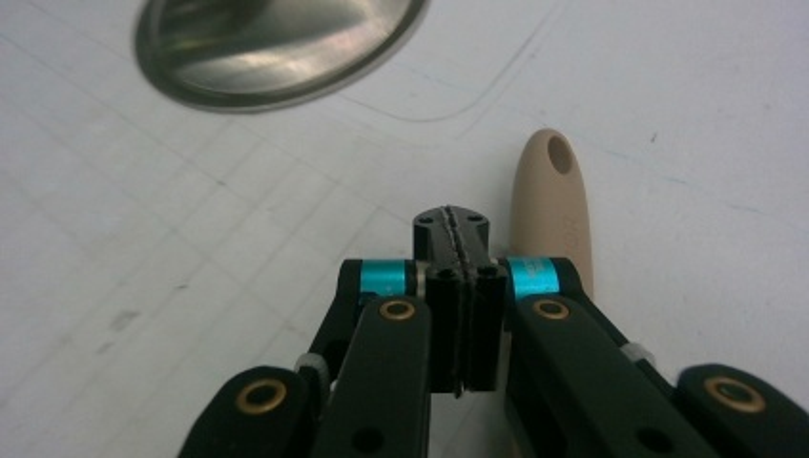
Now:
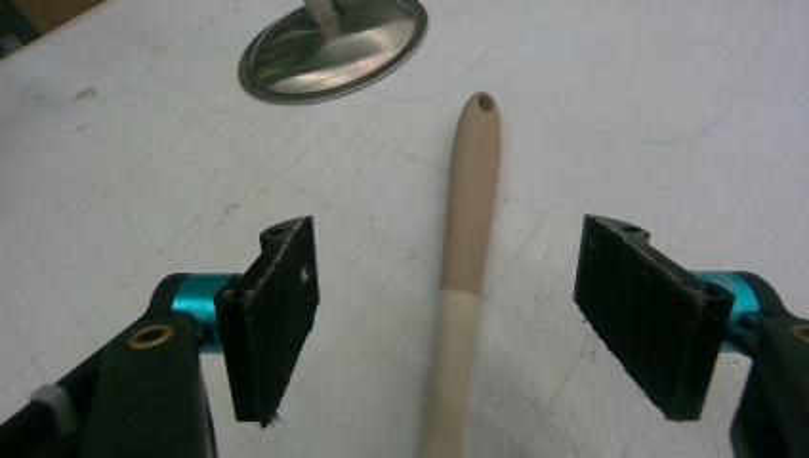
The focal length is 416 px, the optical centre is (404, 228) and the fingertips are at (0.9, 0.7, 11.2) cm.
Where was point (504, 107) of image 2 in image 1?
[574, 146]
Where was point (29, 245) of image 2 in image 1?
out of view
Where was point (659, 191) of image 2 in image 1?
out of view
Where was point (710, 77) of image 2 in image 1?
out of view
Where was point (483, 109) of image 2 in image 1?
[558, 169]
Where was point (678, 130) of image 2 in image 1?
out of view
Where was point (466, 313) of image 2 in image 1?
out of view
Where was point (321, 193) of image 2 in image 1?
[277, 299]
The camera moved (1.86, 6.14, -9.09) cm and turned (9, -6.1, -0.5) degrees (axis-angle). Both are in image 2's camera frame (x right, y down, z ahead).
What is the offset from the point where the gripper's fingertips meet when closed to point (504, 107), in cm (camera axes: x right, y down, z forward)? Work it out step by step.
Same point in image 1: (574, 146)
Lens distortion: small
Corrected for the turn = (574, 146) rotated by (-9, 6.1, 0.5) degrees = (625, 212)
Shift in x = 625 - 504 = 121 px
Pixels from centre = 625 - 404 = 221 px
Depth = (focal length * move right - pixels from centre * move ahead) / shift = (416 * 1.86 - 221 * (-9.09)) / 121 = (773.76 - (-2008.89)) / 121 = 2782.65 / 121 = 23.0 cm
Right of the camera = (x - centre x) * depth / focal length = (504 - 404) * 23.0 / 416 = 5.5 cm
Down from the camera = (y - centre y) * depth / focal length = (107 - 228) * 23.0 / 416 = -6.7 cm
From the fingertips = (right, down, depth) - fingertips = (5.5, -6.7, 23.0) - (0.9, 0.7, 11.2) = (4.6, -7.4, 11.8) cm
Between the fingers? no
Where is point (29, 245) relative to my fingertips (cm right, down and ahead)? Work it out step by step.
Same point in image 1: out of view, so can't triangulate
Estimated depth: about 24.6 cm
Right of the camera: about -22.4 cm
Down from the camera: about 1.0 cm
From the fingertips = (right, down, depth) - fingertips = (-22.4, 1.0, 24.6) - (0.9, 0.7, 11.2) = (-23.3, 0.3, 13.4) cm
Between the fingers? no
